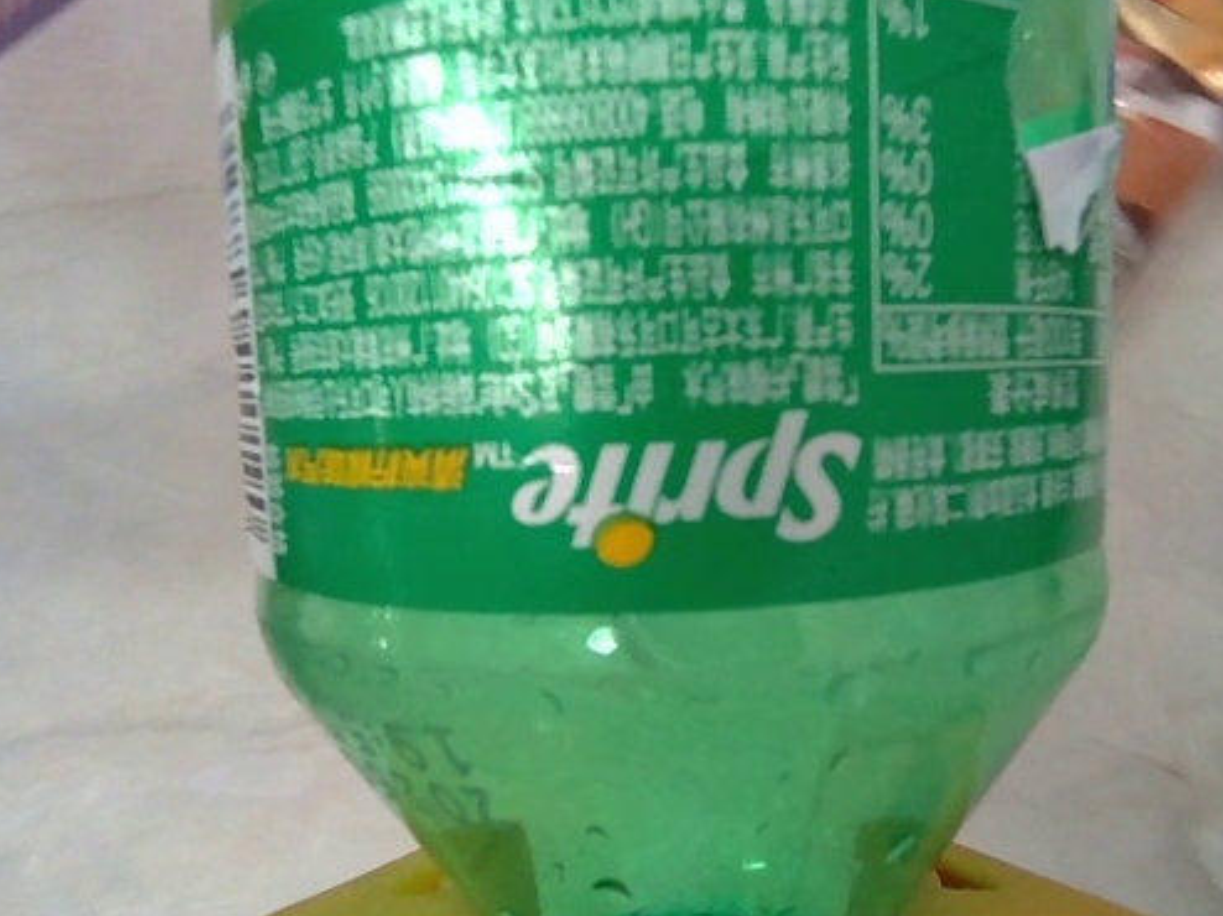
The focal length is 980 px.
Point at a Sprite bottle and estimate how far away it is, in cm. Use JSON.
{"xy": [669, 422], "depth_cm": 5.5}
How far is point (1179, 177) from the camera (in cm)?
28.9
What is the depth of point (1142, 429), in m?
0.305
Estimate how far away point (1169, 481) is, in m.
0.294
